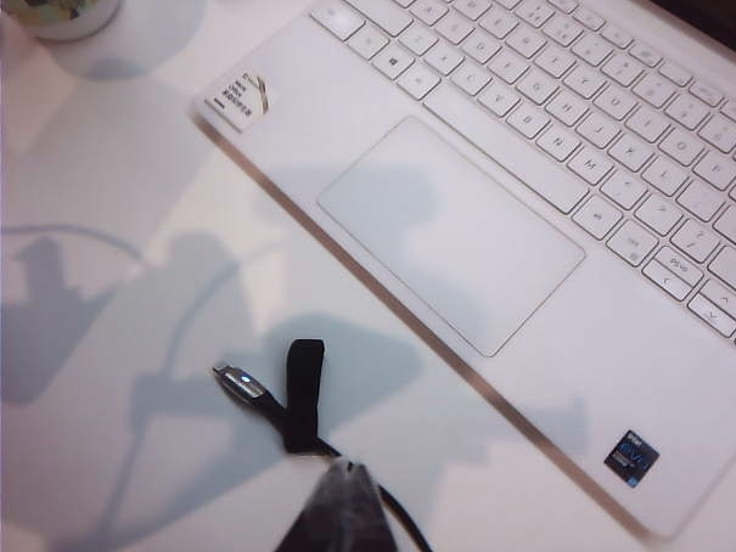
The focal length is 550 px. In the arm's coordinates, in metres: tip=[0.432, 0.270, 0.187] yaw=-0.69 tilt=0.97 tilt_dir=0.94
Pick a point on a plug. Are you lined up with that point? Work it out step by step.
Plug: pixel (237, 383)
Going straight down, the gripper lands at: (404, 492)
Offset right in the picture ≈ -0.072 m
Offset up in the picture ≈ 0.042 m
Picture right, in the arm's axes = (cos(yaw), sin(yaw)) = (cos(-0.69), sin(-0.69)) = (0.771, -0.637)
Picture up, in the arm's axes = (-sin(yaw), cos(yaw)) = (0.637, 0.771)
Move = offset right × picture right + offset up × picture up = -0.072 × (0.771, -0.637) + 0.042 × (0.637, 0.771) = (-0.029, 0.078) m
Target = tip + move = (0.432, 0.270) + (-0.029, 0.078) = (0.403, 0.348) m
Length of the move = √((-0.029)² + 0.078²) = 0.083 m
Lined up (within 0.02 m)? 0.083 ≥ 0.02, so no
